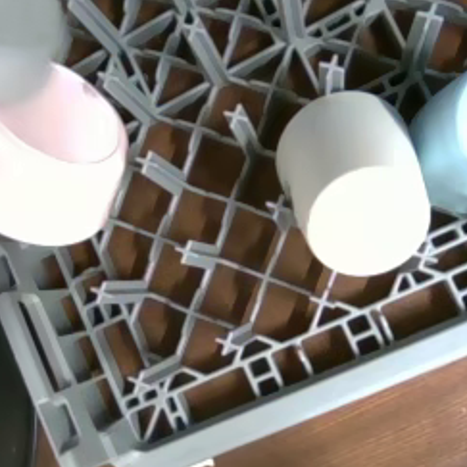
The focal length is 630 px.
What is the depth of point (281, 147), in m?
0.349
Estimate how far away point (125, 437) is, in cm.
40.1
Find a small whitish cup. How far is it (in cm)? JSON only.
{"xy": [346, 158], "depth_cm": 28.9}
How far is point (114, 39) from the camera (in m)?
0.407
